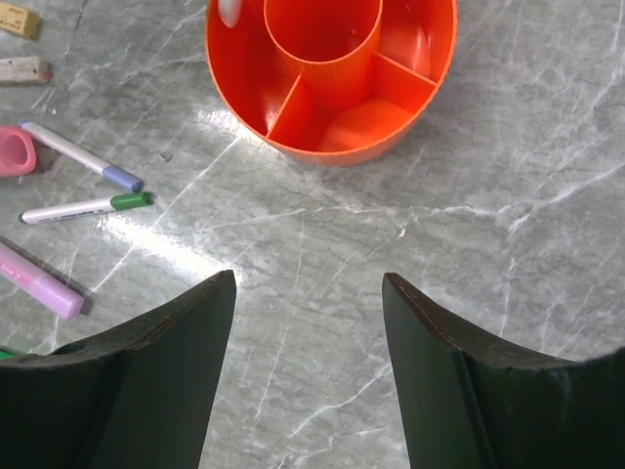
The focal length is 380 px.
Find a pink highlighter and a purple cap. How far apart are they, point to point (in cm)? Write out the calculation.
Pink highlighter: pixel (18, 271), depth ≈ 33.8 cm
Purple cap: pixel (49, 290), depth ≈ 33.4 cm
Gap in the image plane ≈ 3.5 cm
Depth gap = 33.8 − 33.4 = 0.4 cm
Distance = √(gap in the image plane² + depth gap²) = √(3.5² + 0.4²) = 3.5 cm
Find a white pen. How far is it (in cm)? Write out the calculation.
Location: (109, 171)
Edge pixels: (21, 124), (140, 188)
Span in the image = √((140 − 21)² + (188 − 124)²) = 135 px
True span ≈ 12.1 cm
Depth = focal length × true span ÷ span in the image = 380 × 12.1 ÷ 135 = 34.1 cm
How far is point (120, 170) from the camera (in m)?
0.336
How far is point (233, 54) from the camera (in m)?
0.262
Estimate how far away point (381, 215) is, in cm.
31.7
